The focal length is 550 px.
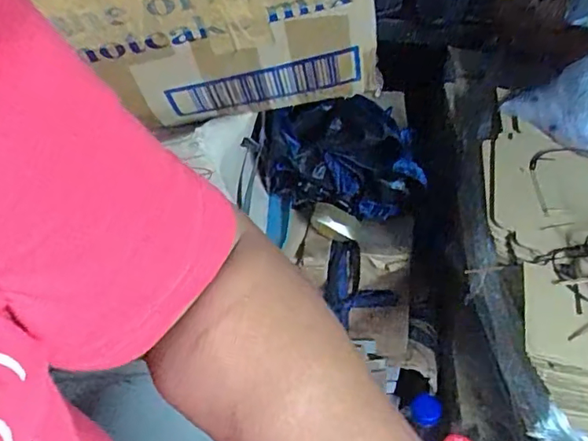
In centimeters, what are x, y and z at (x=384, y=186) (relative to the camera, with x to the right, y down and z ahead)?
(9.2, -3.4, 54.8)

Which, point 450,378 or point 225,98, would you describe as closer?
point 225,98

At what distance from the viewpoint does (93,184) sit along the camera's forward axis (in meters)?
0.194

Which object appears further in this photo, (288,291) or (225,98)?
(225,98)

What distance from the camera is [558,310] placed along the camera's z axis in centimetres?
38.1

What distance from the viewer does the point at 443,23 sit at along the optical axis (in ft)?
2.518

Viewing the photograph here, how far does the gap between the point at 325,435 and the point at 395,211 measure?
14.46 inches

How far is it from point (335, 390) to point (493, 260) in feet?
0.799

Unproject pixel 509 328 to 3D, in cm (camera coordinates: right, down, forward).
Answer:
(15.8, 7.9, 39.7)

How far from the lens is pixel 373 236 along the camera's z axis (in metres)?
0.580

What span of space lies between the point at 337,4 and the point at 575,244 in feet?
0.851

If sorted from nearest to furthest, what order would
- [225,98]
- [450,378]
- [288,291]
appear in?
[288,291]
[225,98]
[450,378]

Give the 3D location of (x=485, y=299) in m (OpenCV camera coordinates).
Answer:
(0.149, 0.062, 0.424)

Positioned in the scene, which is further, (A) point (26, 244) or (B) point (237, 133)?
(B) point (237, 133)

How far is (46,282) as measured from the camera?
0.193m

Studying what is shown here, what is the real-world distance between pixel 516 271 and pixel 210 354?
0.877 feet

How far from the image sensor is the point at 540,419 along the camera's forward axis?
357 mm

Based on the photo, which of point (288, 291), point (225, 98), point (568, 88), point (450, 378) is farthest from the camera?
point (450, 378)

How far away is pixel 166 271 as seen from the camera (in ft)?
0.727

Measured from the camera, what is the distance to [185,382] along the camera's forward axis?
25.7cm

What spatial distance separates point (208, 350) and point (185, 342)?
0.013 meters

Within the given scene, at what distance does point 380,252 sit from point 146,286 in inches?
13.85

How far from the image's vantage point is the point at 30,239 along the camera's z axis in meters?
0.181
